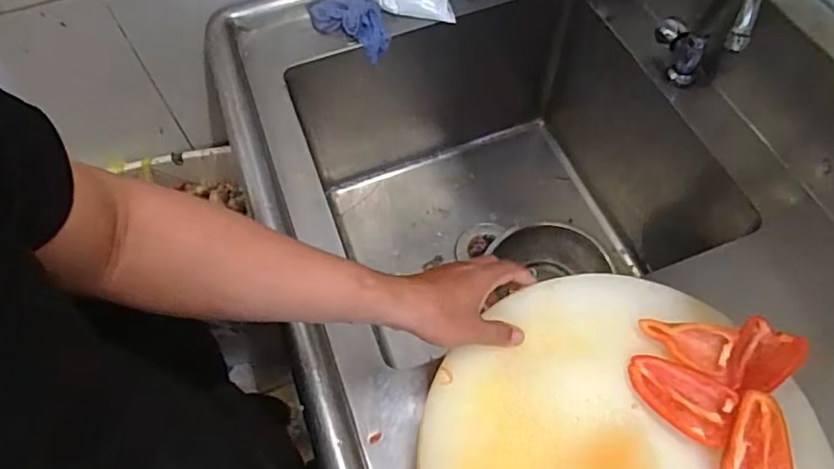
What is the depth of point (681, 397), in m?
0.516
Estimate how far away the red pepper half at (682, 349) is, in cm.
54.4
